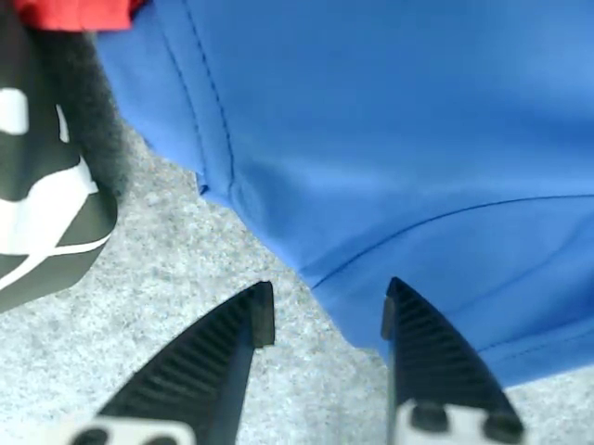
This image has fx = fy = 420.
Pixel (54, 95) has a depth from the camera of 106 mm.
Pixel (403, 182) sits 147 mm from the camera.
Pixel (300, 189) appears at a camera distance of 146 mm.
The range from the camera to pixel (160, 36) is 119 mm.
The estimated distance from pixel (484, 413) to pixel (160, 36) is 122 mm.
